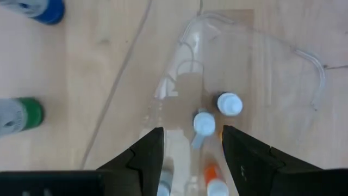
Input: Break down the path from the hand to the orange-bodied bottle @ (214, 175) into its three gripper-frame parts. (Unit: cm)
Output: right 2.5 / down 6.3 / forward 2.9
